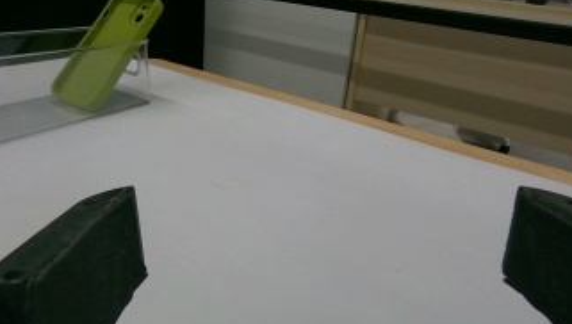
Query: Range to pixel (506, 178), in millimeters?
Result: 367 mm
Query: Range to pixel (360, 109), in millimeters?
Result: 1723 mm
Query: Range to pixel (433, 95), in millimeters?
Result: 1420 mm
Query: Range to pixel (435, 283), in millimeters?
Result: 231 mm
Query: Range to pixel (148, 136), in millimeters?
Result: 387 mm
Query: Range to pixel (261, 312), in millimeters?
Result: 200 mm
